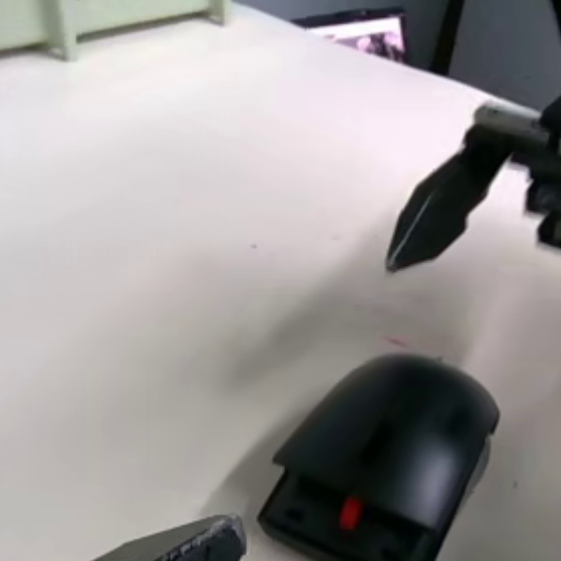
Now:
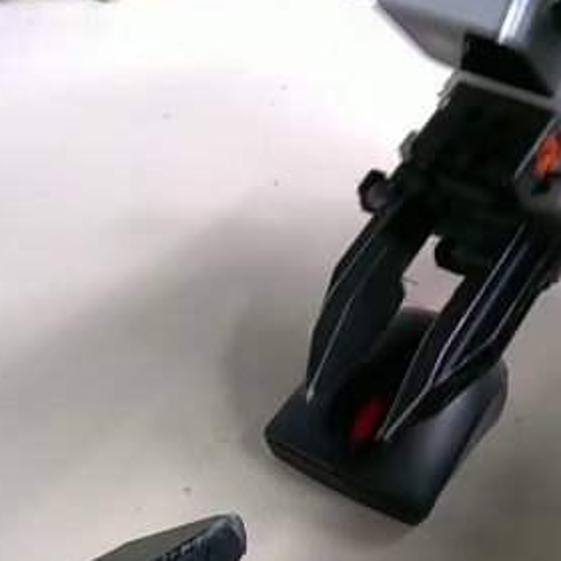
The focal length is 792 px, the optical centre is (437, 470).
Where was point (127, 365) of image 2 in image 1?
[113, 451]
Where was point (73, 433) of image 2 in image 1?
[64, 528]
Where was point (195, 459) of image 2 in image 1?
hidden
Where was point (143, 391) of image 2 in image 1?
[131, 477]
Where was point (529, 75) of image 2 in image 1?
moved
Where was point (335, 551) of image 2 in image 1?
out of view
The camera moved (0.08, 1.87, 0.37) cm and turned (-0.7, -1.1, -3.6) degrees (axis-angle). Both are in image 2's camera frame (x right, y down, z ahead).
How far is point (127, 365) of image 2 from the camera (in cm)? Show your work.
In image 1: (113, 451)
Lens distortion: small
Without the rotation = (113, 451) rotated by (0.7, 1.1, 3.6) degrees = (133, 422)
Disparity in y = 422 - 365 = 57 px
Pixels from centre = 422 - 470 = -48 px
Depth = (focal length · move down - pixels from centre · move ahead) / disparity = (792 · 1.87 - (-48) · 0.37) / 57 = (1481.04 - (-17.76)) / 57 = 1498.8 / 57 = 26.3 cm
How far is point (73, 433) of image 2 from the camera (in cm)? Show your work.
In image 1: (64, 528)
Lens distortion: small
Without the rotation = (64, 528) rotated by (0.7, 1.1, 3.6) degrees = (80, 495)
Disparity in y = 495 - 433 = 62 px
Pixels from centre = 495 - 470 = 25 px
Depth = (focal length · move down - pixels from centre · move ahead) / disparity = (792 · 1.87 - 25 · 0.37) / 62 = (1481.04 - 9.25) / 62 = 1471.79 / 62 = 23.7 cm
